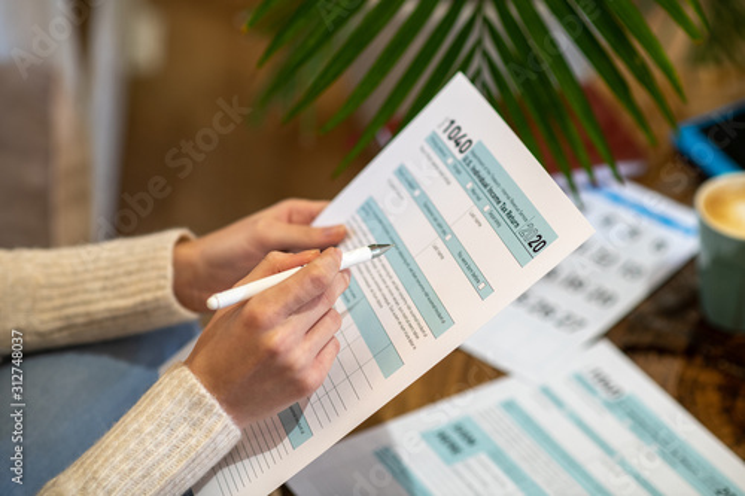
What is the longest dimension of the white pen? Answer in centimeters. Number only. 13.3
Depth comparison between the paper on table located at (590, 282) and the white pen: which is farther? paper on table
